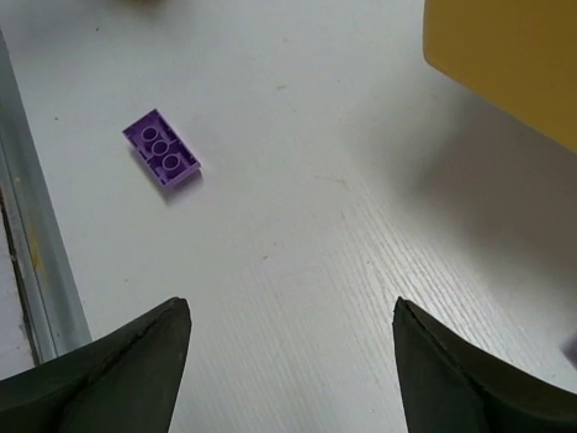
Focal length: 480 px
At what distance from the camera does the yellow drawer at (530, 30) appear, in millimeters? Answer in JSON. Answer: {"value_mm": 202}
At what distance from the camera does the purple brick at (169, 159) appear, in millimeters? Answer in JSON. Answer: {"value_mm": 355}
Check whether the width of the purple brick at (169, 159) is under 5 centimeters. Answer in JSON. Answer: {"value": true}
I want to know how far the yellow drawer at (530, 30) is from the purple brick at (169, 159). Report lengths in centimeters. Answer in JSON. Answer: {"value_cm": 25}
